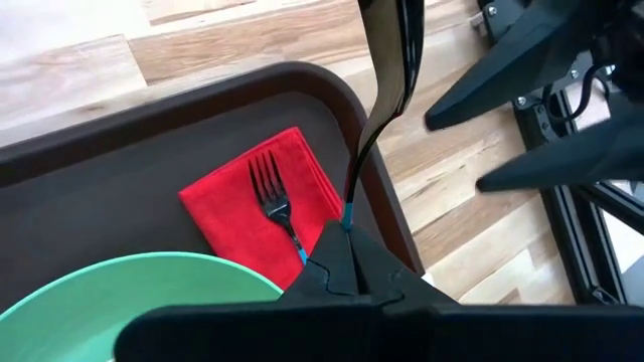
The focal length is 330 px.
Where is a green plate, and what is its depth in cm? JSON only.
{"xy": [61, 326], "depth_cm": 21.7}
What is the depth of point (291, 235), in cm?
28.9
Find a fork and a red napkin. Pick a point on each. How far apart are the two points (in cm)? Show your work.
Fork: pixel (269, 189), depth: about 28.2 cm
Red napkin: pixel (249, 240), depth: about 27.7 cm
Gap across the image: about 4.6 cm
Depth gap = 28.2 - 27.7 = 0.5 cm
Straight-line distance = sqrt(gap across the image^2 + depth gap^2) = sqrt(4.6^2 + 0.5^2) = 4.6 cm
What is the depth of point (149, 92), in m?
0.257
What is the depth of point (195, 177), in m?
0.265
